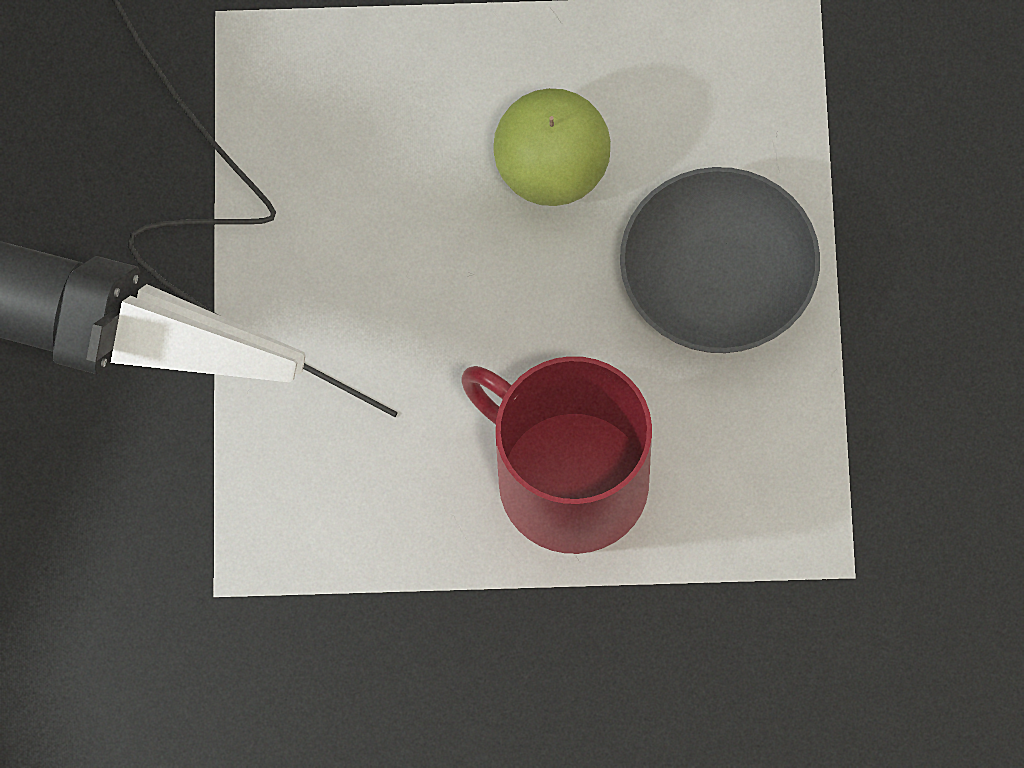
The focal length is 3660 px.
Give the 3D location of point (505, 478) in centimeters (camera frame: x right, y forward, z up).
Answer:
(-0.4, 212.4, -5.5)

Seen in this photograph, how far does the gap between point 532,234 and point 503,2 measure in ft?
0.523

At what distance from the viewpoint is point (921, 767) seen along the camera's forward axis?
6.997 ft

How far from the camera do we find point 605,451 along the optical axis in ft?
7.213

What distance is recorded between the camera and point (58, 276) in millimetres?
1980

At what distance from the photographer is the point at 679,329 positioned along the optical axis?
221.6 centimetres

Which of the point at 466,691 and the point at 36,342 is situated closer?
the point at 36,342

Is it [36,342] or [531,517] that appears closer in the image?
[36,342]

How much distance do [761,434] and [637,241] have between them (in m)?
0.140

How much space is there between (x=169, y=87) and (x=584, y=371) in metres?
0.346

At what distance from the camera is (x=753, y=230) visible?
2.244 m

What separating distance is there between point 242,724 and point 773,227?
443mm

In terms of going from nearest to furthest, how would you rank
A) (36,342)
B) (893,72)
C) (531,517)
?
(36,342), (531,517), (893,72)

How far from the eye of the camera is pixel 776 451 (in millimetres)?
2201

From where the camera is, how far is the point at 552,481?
2.193 meters

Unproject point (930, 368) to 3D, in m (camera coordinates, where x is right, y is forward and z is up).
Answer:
(0.254, 2.218, 0.009)

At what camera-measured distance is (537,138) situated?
220.4 cm
